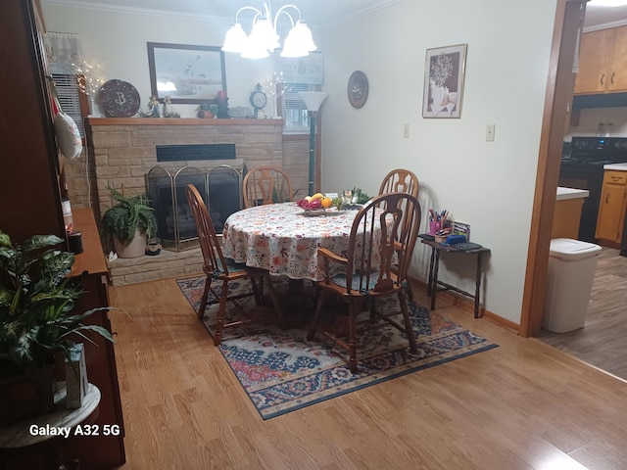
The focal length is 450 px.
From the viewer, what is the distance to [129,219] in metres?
3.71

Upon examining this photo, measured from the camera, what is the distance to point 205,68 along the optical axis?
14.0 feet

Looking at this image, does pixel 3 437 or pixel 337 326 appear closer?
pixel 3 437

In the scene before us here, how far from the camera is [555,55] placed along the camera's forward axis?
242 cm

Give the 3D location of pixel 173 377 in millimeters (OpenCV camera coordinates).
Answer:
(-733, 749, 2342)

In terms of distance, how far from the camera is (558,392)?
221cm

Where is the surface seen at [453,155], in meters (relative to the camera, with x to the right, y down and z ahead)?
(1.00, -0.57, 3.20)

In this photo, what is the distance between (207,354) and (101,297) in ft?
3.70

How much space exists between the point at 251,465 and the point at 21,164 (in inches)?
53.5

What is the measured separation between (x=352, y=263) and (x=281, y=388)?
2.34ft

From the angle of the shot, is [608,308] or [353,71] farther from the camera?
[353,71]

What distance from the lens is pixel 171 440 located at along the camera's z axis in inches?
74.0

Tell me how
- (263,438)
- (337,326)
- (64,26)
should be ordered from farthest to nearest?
(64,26), (337,326), (263,438)

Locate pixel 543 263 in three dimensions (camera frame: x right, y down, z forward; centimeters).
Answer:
(139, 17, 269)

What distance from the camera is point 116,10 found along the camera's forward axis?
384cm

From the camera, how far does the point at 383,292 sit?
2352 millimetres

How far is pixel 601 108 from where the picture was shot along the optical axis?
4.94m

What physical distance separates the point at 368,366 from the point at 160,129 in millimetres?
2838

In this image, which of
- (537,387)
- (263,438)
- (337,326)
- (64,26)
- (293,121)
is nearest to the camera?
(263,438)

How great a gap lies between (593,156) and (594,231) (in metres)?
0.90

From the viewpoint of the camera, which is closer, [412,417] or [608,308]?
[412,417]

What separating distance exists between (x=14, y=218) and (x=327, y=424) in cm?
146

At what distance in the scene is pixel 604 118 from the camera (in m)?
4.98
